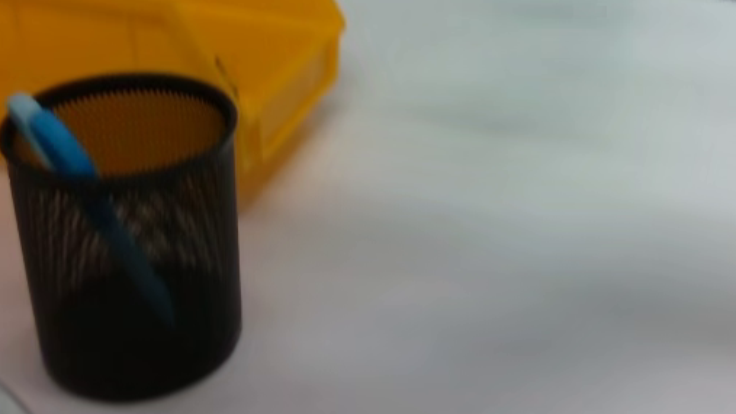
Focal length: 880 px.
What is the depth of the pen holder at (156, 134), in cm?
34.5
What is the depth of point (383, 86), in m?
0.602
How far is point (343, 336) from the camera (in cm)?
37.8
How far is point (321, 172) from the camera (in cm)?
49.7
